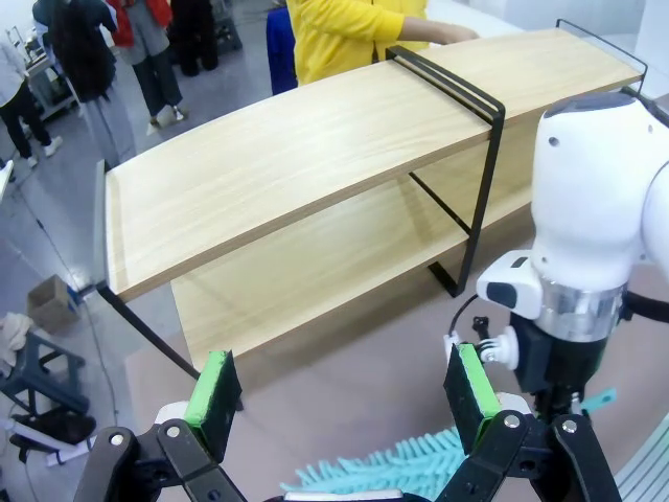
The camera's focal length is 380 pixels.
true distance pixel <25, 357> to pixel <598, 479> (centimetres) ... 180.5
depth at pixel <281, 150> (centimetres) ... 36.5
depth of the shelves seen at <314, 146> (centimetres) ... 36.1
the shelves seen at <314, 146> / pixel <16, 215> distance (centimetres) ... 362.3
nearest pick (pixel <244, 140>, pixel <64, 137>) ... pixel <244, 140>
